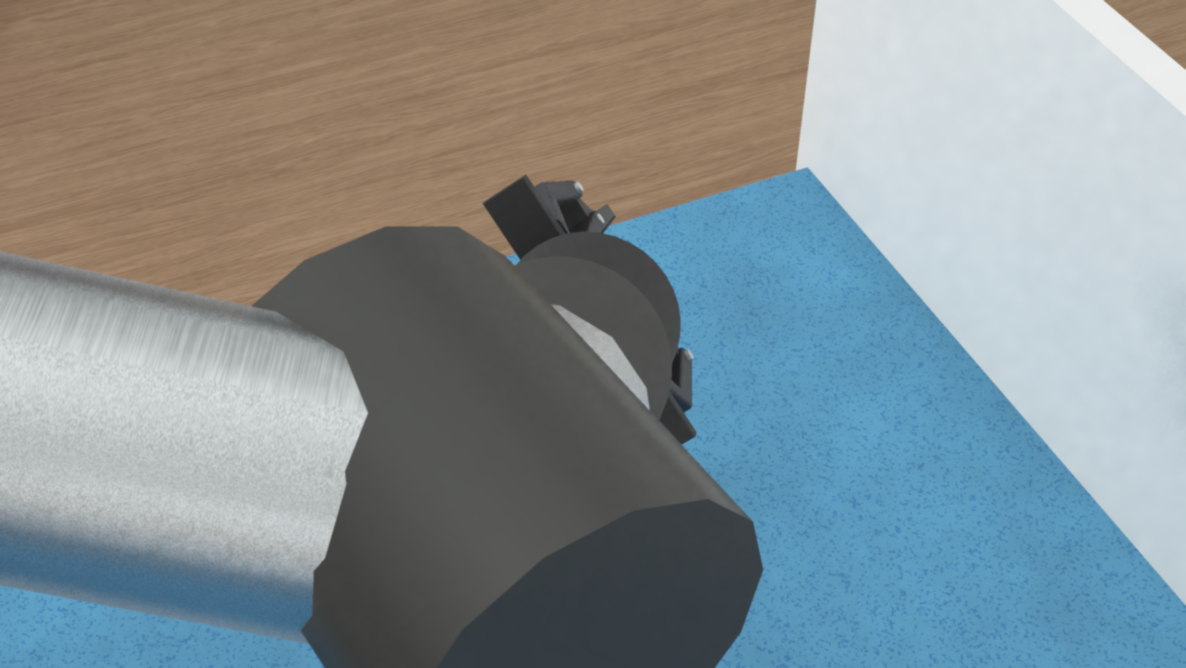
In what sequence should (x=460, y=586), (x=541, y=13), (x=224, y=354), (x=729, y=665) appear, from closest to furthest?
(x=460, y=586)
(x=224, y=354)
(x=729, y=665)
(x=541, y=13)

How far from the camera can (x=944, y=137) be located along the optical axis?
33.75 inches

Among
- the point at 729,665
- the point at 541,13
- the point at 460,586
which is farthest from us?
the point at 541,13

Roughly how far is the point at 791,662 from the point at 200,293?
56.71 inches

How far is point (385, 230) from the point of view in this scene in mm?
434

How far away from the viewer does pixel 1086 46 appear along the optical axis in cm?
73.0

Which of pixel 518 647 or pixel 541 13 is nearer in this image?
pixel 518 647

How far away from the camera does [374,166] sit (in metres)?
2.245

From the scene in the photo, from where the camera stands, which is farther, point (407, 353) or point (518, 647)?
point (407, 353)

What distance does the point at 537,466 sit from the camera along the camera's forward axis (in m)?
0.378

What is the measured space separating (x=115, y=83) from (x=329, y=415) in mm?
2097

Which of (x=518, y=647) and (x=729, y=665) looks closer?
(x=518, y=647)

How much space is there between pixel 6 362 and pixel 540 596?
0.131 metres

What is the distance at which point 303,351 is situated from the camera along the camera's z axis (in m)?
0.404

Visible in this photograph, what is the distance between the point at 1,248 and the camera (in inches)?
83.55

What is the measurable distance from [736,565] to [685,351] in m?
0.276

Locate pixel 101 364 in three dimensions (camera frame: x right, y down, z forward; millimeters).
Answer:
(-111, 7, 386)

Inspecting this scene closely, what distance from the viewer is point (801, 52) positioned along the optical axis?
243.7cm

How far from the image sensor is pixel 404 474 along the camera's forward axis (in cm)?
38.4

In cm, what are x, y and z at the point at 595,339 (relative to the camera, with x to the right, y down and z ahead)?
(0.1, 0.2, 47.9)

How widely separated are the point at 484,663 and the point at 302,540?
5.2 cm

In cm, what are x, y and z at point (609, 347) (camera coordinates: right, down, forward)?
(0.5, 0.4, 48.1)

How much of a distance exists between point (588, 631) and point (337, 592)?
58mm
